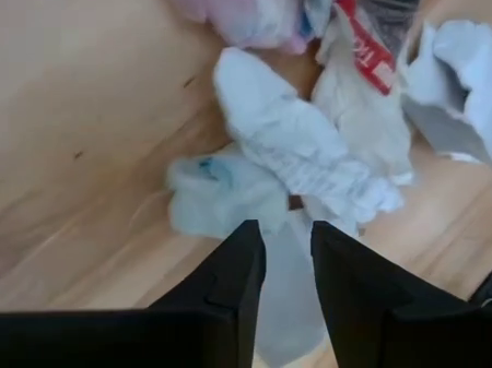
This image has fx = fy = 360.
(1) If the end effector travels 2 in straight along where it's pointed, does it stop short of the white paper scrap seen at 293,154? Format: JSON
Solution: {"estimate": false}
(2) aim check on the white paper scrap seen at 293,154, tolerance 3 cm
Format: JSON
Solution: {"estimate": true}
